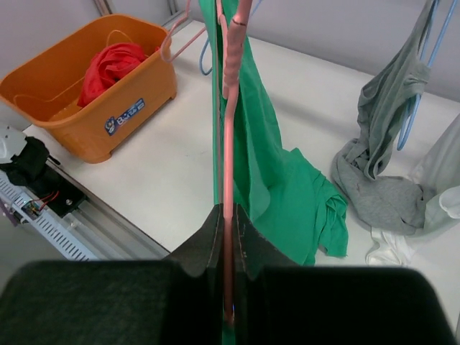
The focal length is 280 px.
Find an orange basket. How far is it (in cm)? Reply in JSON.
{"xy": [42, 90], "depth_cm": 71.8}
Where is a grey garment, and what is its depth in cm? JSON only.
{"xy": [390, 204], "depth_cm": 52.7}
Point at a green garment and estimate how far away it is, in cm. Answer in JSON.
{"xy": [292, 205], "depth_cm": 54.7}
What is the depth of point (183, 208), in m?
0.61
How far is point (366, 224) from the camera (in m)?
0.55
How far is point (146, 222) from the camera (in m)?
0.60
